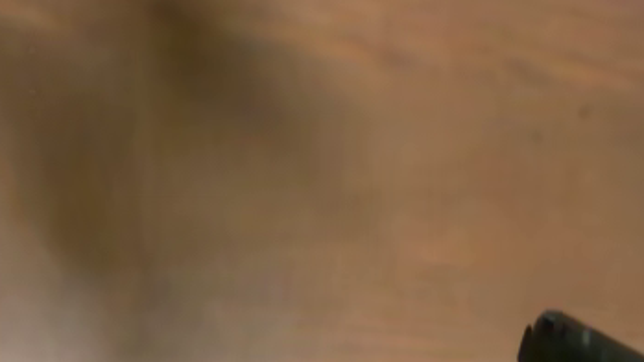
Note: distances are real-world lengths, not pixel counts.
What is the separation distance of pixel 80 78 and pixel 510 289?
244mm

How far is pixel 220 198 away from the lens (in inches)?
11.41

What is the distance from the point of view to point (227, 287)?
0.283 meters

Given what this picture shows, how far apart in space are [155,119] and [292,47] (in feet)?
0.273

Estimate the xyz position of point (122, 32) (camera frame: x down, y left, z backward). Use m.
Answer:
(-0.075, 0.101, -0.289)

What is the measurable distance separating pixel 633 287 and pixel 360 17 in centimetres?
20.9

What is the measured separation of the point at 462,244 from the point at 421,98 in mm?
80

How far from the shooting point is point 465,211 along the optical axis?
33.1 centimetres

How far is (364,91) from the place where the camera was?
32.5 cm

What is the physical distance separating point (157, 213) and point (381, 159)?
0.390 ft

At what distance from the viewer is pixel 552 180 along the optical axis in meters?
0.351

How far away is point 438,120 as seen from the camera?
336 mm

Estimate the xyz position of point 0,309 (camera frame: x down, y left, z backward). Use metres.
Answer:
(0.056, 0.140, -0.250)

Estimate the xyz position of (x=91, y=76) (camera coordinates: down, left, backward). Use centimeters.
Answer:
(-5.1, 11.3, -28.0)

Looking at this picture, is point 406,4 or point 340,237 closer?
point 340,237

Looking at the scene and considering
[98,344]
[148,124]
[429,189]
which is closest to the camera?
[98,344]

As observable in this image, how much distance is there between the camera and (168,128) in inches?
11.32

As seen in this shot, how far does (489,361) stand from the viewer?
0.319m

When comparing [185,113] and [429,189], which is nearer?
[185,113]

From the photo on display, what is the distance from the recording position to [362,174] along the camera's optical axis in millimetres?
316

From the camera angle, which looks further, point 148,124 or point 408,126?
point 408,126

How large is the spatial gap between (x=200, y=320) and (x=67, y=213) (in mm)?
79

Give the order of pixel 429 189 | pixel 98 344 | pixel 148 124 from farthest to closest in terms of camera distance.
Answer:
pixel 429 189
pixel 148 124
pixel 98 344
